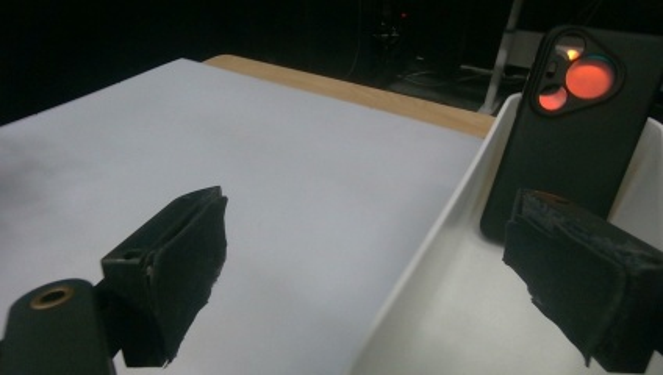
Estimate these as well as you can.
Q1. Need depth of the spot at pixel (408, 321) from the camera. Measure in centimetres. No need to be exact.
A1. About 19 cm.

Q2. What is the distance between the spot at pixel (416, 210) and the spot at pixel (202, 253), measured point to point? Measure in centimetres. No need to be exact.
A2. About 25 cm.

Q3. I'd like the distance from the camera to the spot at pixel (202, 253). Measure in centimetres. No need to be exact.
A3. About 8 cm.

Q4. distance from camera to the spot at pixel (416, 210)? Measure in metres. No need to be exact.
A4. About 0.31 m.

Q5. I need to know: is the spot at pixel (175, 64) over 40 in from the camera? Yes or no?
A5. No.

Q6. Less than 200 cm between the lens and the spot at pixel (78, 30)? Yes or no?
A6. Yes.

